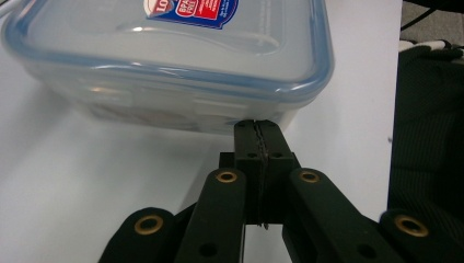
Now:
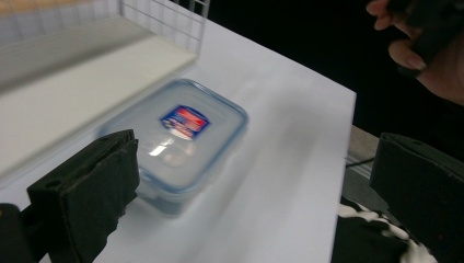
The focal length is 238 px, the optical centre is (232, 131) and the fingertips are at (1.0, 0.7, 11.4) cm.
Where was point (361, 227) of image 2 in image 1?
[422, 56]
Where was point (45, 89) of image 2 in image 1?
out of view
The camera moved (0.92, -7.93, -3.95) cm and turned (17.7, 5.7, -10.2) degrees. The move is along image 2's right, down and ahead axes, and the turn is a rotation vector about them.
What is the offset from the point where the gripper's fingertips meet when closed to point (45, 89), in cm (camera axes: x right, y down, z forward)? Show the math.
Same point in image 1: out of view, so can't triangulate
Depth by eye ≈ 24.1 cm
Right of the camera ≈ -19.1 cm
Down from the camera ≈ -4.3 cm
Offset = (right, down, depth) − fingertips = (-19.1, -4.3, 24.1) − (1.0, 0.7, 11.4) = (-20.1, -5.0, 12.7) cm
Would closing now pinch that exact spot? no
